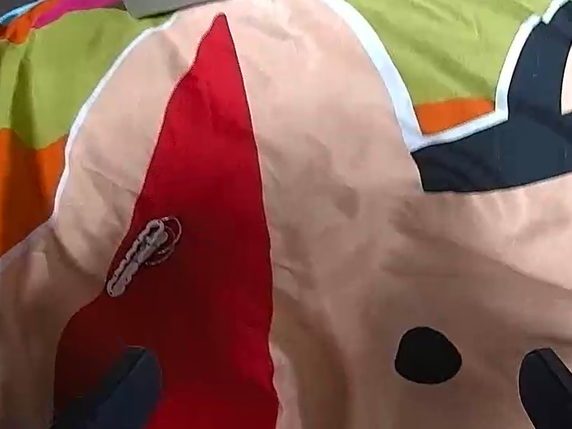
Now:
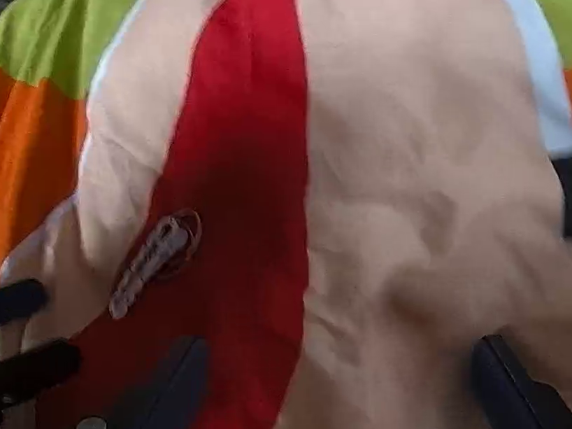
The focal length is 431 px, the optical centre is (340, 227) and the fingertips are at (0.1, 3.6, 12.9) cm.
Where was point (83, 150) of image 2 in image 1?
[60, 181]
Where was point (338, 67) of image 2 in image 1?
[274, 119]
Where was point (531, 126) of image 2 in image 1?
[397, 138]
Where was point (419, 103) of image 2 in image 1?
[328, 136]
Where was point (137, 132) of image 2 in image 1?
[116, 165]
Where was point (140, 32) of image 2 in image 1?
[115, 93]
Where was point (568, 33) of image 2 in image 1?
[415, 86]
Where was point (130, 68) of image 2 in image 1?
[108, 119]
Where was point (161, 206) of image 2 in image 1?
[143, 216]
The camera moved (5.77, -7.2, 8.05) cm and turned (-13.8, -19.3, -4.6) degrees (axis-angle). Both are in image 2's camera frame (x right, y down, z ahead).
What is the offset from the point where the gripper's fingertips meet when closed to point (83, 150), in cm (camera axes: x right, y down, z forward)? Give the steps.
Match in image 1: (60, 181)
Lens distortion: too large to triangulate
Estimated depth ~ 24.2 cm
Right of the camera ~ -16.8 cm
Down from the camera ~ -5.1 cm
From the fingertips = (right, down, depth) - fingertips = (-16.8, -5.1, 24.2) - (0.1, 3.6, 12.9) = (-16.9, -8.7, 11.3) cm
If I closed now, would that point be between the fingertips? no
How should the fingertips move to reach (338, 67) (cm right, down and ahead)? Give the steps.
Match in image 1: (274, 119)
Lens distortion: small
Corrected for the turn = (274, 119) rotated by (13.8, 19.3, 4.6) degrees = (436, -3)
Disparity in x = 436 - 338 = 98 px
Pixels from centre = 436 - 340 = 96 px
Depth = (focal length * move right - pixels from centre * move ahead) / disparity = (431 * 5.77 - 96 * 8.05) / 98 = (2486.87 - 772.8) / 98 = 1714.07 / 98 = 17.5 cm
Right of the camera ~ -0.1 cm
Down from the camera ~ -6.9 cm
From the fingertips = (right, down, depth) - fingertips = (-0.1, -6.9, 17.5) - (0.1, 3.6, 12.9) = (-0.2, -10.5, 4.6) cm
If I closed now, would that point be between the fingertips? no
